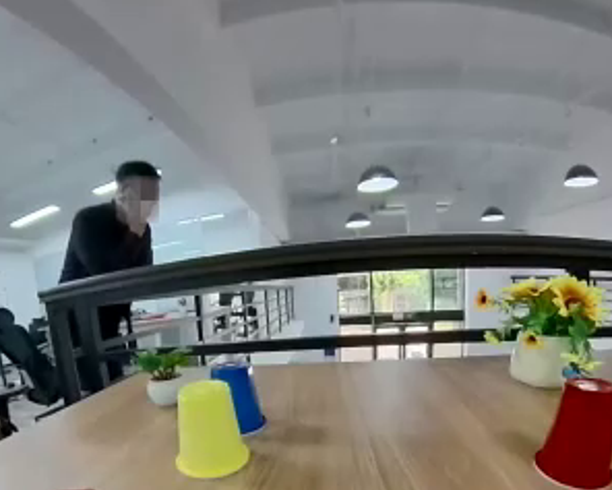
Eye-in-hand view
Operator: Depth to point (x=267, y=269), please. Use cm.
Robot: 76.9 cm.
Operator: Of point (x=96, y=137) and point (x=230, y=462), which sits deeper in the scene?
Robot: Point (x=96, y=137).
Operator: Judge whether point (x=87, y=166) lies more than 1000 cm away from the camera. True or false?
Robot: False.
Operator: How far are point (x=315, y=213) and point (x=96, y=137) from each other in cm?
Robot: 470.0 cm.
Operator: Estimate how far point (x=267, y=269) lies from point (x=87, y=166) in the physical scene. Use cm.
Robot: 550.6 cm.
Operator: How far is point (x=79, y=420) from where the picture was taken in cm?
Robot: 33.0 cm.
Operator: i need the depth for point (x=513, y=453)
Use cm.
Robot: 23.4 cm.
